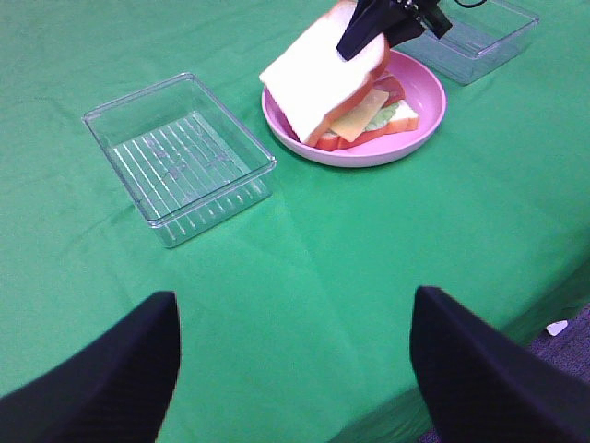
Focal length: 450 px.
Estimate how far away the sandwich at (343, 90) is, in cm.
47.8
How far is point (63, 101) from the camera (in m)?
0.591
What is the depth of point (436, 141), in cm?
51.6
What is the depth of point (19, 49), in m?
0.678
